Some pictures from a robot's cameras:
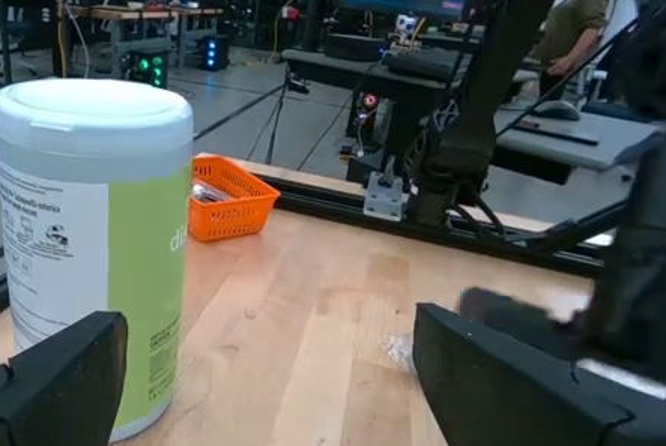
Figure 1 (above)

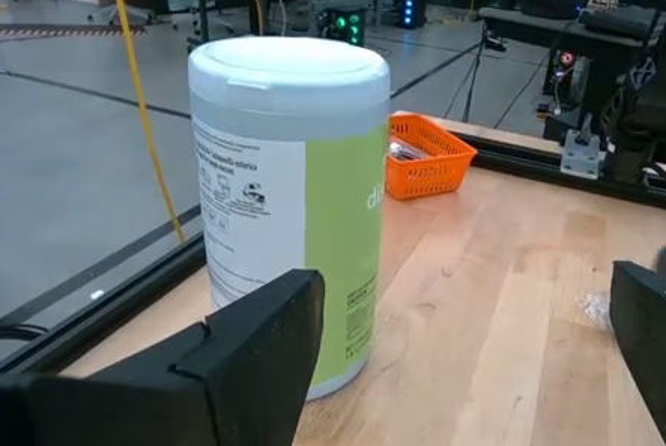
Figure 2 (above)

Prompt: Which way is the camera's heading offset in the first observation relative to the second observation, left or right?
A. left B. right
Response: B

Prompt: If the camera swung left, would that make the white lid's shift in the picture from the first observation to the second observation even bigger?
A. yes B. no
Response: A

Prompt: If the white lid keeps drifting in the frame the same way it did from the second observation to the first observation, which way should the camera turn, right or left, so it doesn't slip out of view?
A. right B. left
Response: B

